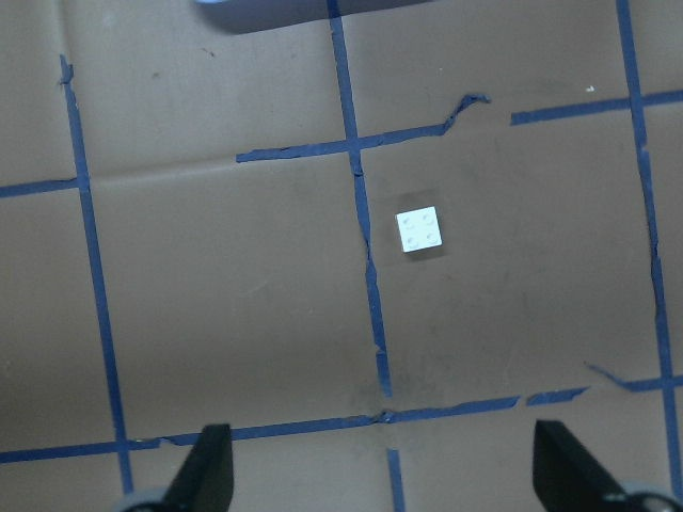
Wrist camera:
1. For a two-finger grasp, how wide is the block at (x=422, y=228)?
3.3 centimeters
